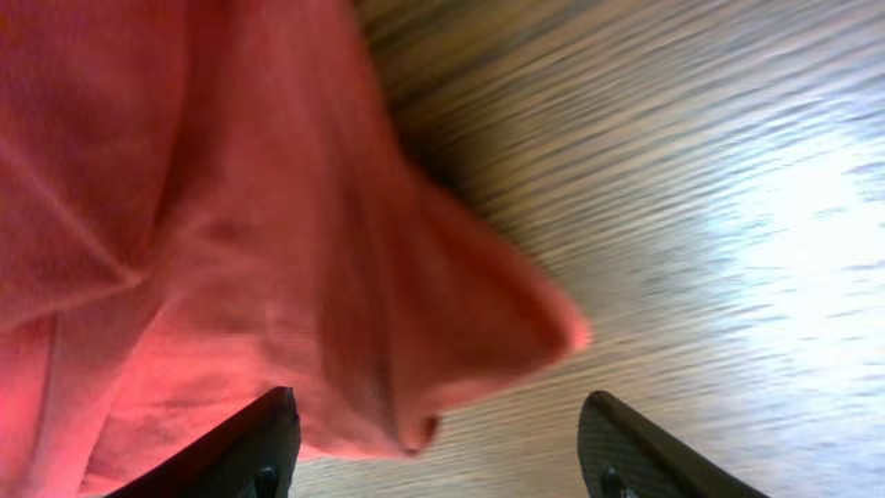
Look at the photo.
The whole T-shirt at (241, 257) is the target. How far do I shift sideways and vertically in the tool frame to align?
1.7 in to the left, then 1.1 in up
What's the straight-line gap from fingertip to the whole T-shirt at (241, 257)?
Approx. 2.2 in
